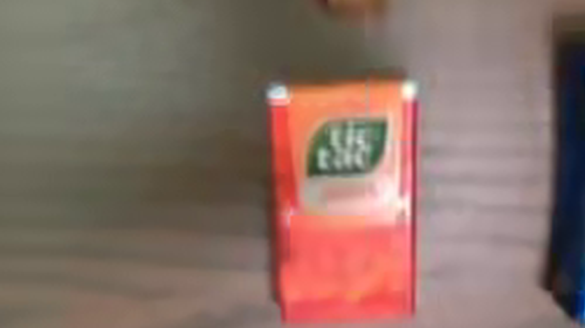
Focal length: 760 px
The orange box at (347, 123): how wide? Roughly 3.5 centimetres.
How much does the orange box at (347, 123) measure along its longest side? Roughly 6.2 centimetres.
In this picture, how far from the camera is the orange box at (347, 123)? Roughly 18.8 centimetres.
